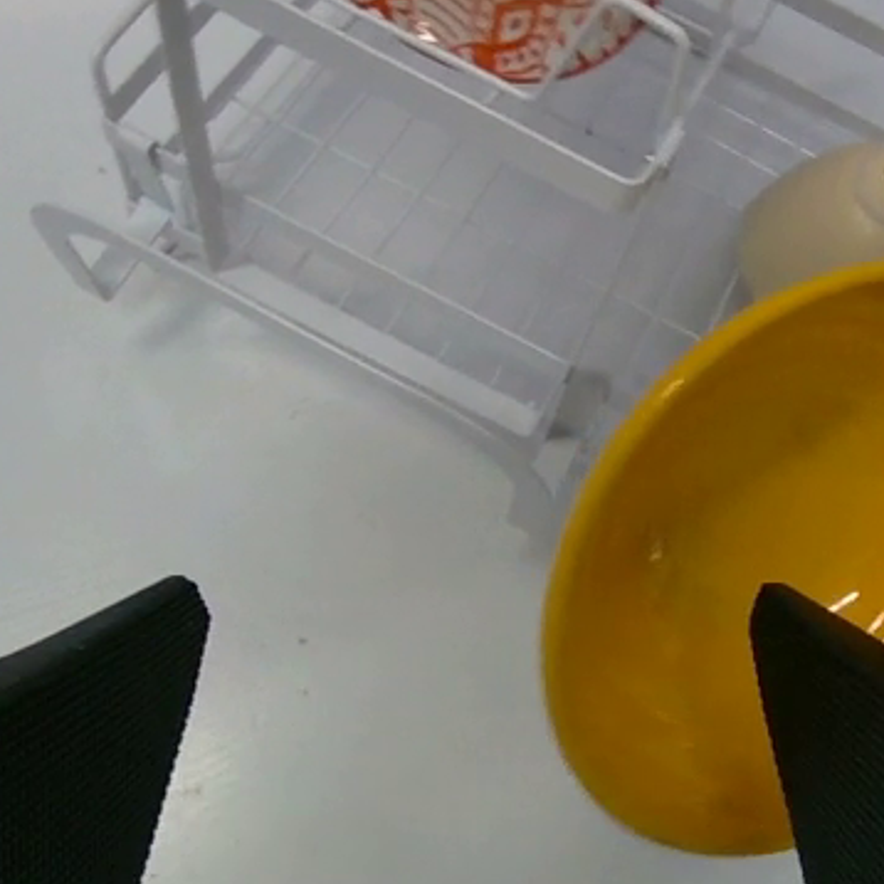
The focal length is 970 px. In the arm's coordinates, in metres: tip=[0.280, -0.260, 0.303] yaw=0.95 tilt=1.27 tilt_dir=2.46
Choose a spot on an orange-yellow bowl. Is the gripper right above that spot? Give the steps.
Orange-yellow bowl: pixel (754, 472)
Where the gripper would land: (369, 777)
Error right in the picture ≈ 0.067 m
Error up in the picture ≈ 0.043 m
Picture right, in the arm's axes = (cos(yaw), sin(yaw)) = (cos(0.95), sin(0.95)) = (0.582, 0.813)
Picture up, in the arm's axes = (-sin(yaw), cos(yaw)) = (-0.813, 0.582)
Move = error right × picture right + error up × picture up = 0.067 × (0.582, 0.813) + 0.043 × (-0.813, 0.582) = (0.004, 0.079) m
Goal = tip + move = (0.280, -0.260) + (0.004, 0.079) = (0.284, -0.181) m
Distance to move = √(0.004² + 0.079²) = 0.079 m
Lined up (within 0.02 m)? 0.079 ≥ 0.02, so no
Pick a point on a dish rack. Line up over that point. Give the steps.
Dish rack: pixel (507, 250)
Where the gripper would land: (369, 777)
Error right in the picture ≈ 0.054 m
Error up in the picture ≈ 0.271 m
Picture right, in the arm's axes = (cos(yaw), sin(yaw)) = (cos(0.95), sin(0.95)) = (0.582, 0.813)
Picture up, in the arm's axes = (-sin(yaw), cos(yaw)) = (-0.813, 0.582)
Move = error right × picture right + error up × picture up = 0.054 × (0.582, 0.813) + 0.271 × (-0.813, 0.582) = (-0.189, 0.202) m
Goal = tip + move = (0.280, -0.260) + (-0.189, 0.202) = (0.091, -0.058) m
Distance to move = √((-0.189)² + 0.202²) = 0.277 m
Lined up before the move (within 0.02 m)? 0.277 ≥ 0.02, so no
